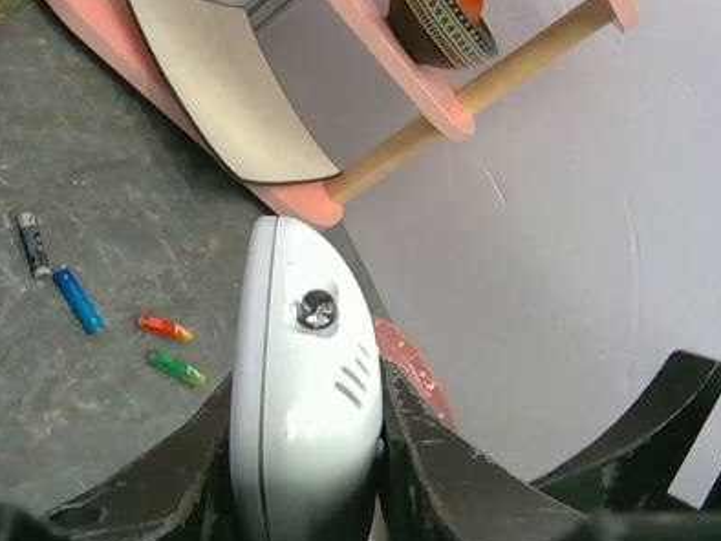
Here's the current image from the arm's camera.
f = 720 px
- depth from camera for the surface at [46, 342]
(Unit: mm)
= 394
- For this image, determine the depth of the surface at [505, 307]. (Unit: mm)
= 800
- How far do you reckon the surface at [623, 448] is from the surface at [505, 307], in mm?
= 560
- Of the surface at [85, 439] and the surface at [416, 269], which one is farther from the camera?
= surface at [416, 269]
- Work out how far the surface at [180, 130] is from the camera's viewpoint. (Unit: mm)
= 638
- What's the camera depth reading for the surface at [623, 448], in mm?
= 244
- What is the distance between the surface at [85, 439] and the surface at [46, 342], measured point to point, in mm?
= 59
